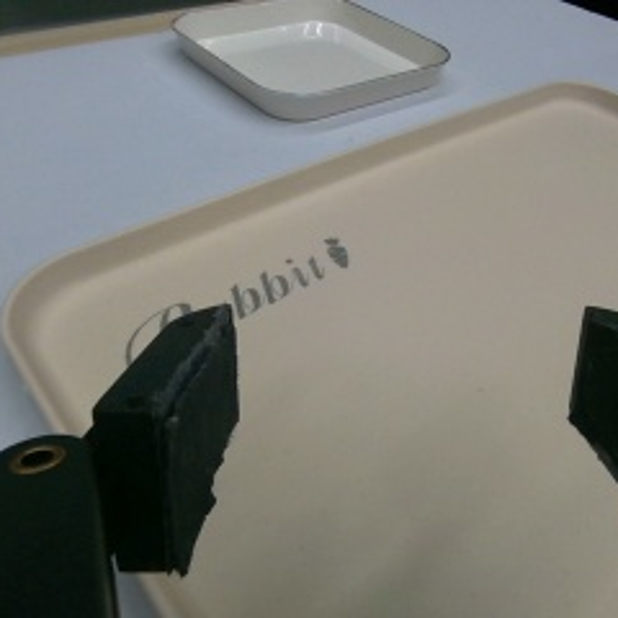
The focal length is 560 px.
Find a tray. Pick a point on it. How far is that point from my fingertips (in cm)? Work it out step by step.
Where the fingertips would meet: at (405, 346), depth ≈ 11.4 cm
Tray: at (315, 57), depth ≈ 41.3 cm
Ahead = object depth - fingertip depth = 41.3 - 11.4 = 29.9 cm
Right of the fingertips ≈ -4.1 cm
Down from the fingertips ≈ -19.4 cm
Total distance = √(ahead² + right² + down²) = √(29.9² + (-4.1)² + (-19.4)²) = 35.9 cm
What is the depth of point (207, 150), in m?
0.31
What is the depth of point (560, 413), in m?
0.20
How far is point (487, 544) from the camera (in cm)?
16.3
